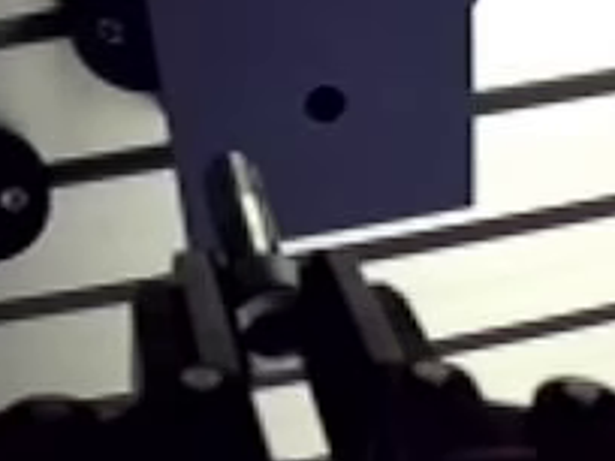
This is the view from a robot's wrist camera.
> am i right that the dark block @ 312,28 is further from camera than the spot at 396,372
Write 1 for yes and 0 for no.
1
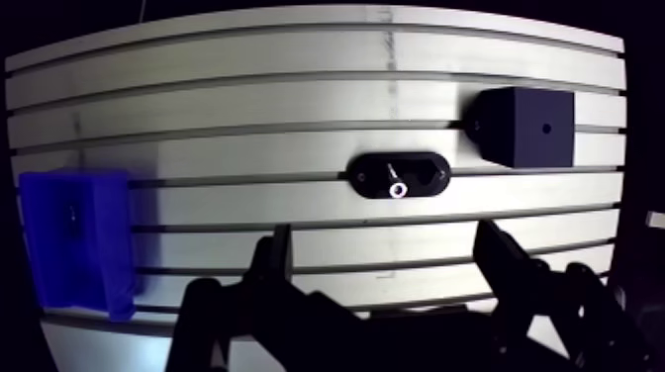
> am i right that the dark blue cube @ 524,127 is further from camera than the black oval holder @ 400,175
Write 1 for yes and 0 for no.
0
